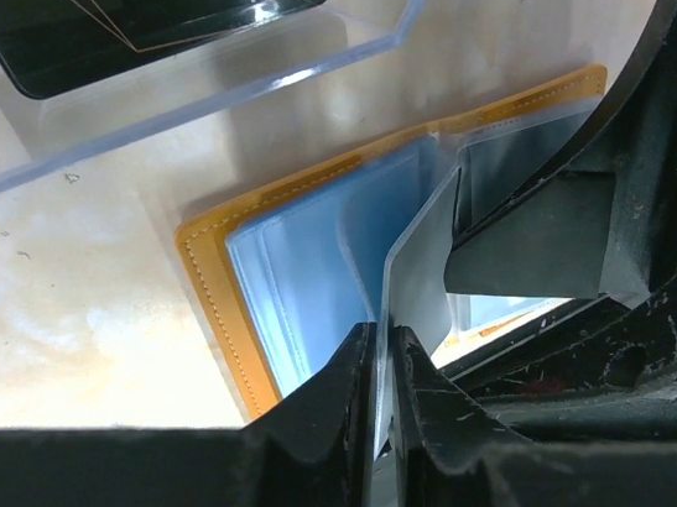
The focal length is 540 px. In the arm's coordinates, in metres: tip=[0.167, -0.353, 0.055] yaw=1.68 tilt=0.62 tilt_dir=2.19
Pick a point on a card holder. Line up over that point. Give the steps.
Card holder: at (355, 239)
Spot straight below the gripper: (322, 276)
Gap right in the picture ≈ 0.012 m
Gap up in the picture ≈ 0.012 m
Picture right, in the arm's axes = (cos(yaw), sin(yaw)) = (cos(1.68), sin(1.68)) = (-0.109, 0.994)
Picture up, in the arm's axes = (-sin(yaw), cos(yaw)) = (-0.994, -0.109)
Move = gap right × picture right + gap up × picture up = 0.012 × (-0.109, 0.994) + 0.012 × (-0.994, -0.109) = (-0.013, 0.011) m
Goal = tip + move = (0.167, -0.353) + (-0.013, 0.011) = (0.154, -0.342) m
Distance to move = √((-0.013)² + 0.011²) = 0.017 m
Lined up already (within 0.02 m)? 0.017 < 0.02, so yes
